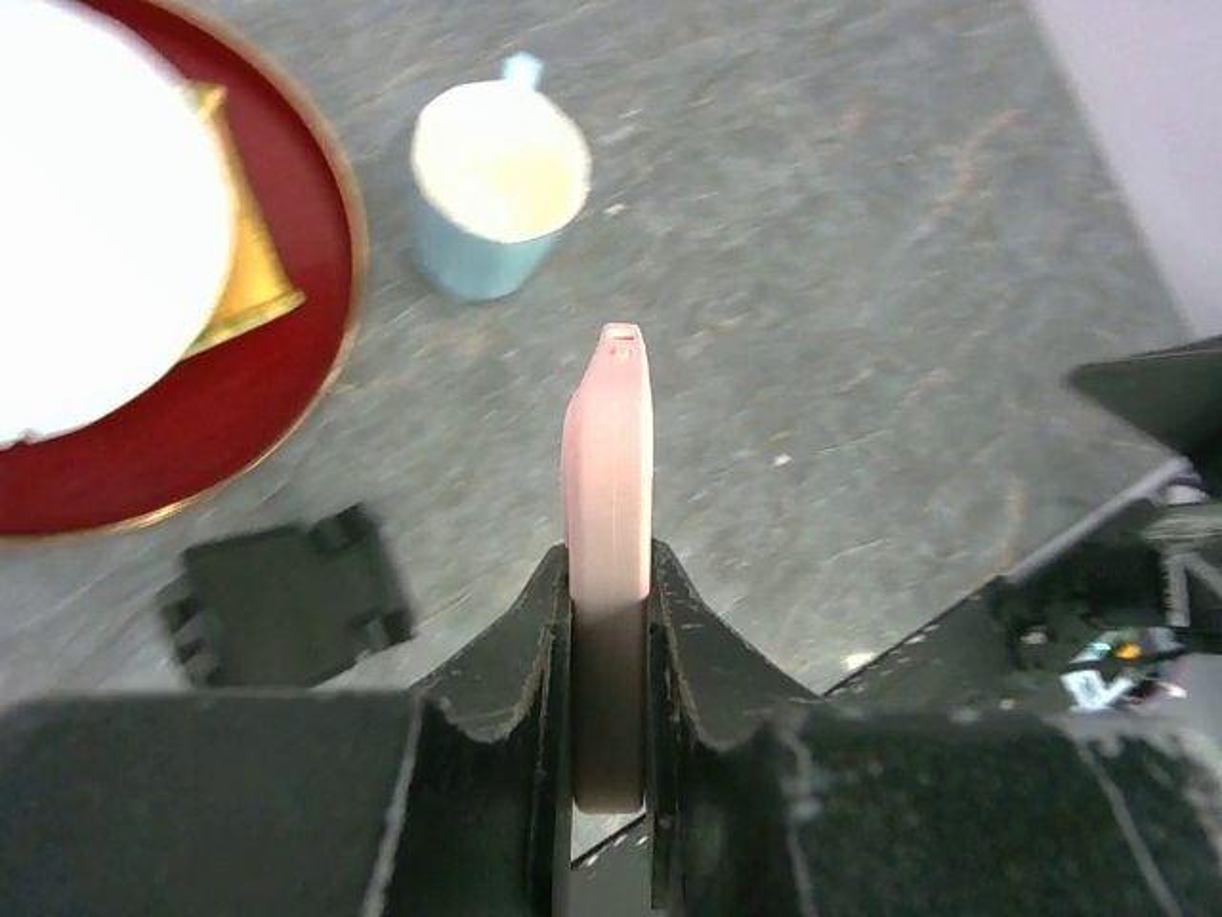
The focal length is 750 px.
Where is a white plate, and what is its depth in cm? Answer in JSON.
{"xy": [117, 199], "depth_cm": 34.7}
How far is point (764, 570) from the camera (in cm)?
49.3
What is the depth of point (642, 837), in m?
0.433
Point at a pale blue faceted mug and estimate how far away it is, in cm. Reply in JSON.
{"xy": [499, 153], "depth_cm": 35.9}
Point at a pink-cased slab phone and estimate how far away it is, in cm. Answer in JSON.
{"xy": [608, 421], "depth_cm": 10.8}
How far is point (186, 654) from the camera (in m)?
0.362
